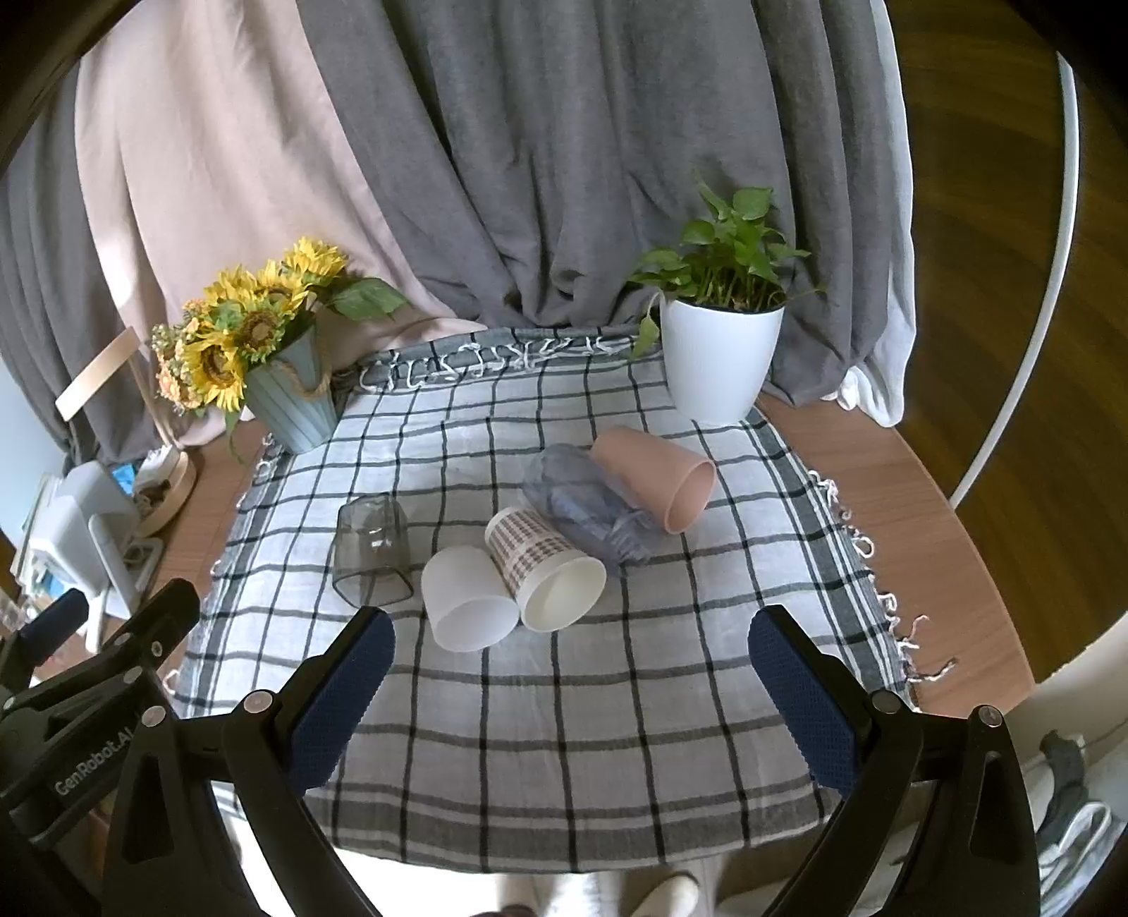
Which of the two, the checked cloth @ 565,706 or the white pot @ 720,360, is further from the camera?

I'd go with the white pot.

how far away is the pink cup @ 656,480 from the camera in this shot
[meters]

About 0.357 m from the camera.

For the bluish ribbed cup @ 586,504 and the patterned paper cup @ 547,572, which is farther from the camera?

It would be the bluish ribbed cup.

Range to the white cup @ 466,600? [meters]

It's roughly 0.289 m from the lens.

